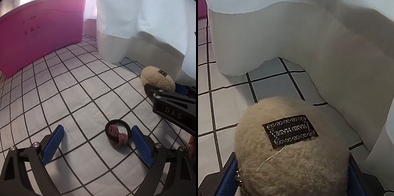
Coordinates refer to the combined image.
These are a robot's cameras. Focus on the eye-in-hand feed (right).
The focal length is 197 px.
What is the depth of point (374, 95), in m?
0.118
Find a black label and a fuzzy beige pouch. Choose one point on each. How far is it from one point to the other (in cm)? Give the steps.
Black label: pixel (290, 132), depth ≈ 10.4 cm
Fuzzy beige pouch: pixel (292, 159), depth ≈ 9.5 cm
Offset across the image ≈ 1.3 cm
Depth offset = 10.4 - 9.5 = 0.9 cm
Straight-line distance = √(offset across the image² + depth offset²) = √(1.3² + 0.9²) = 1.6 cm
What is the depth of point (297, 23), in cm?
16.9
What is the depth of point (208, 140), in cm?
14.6
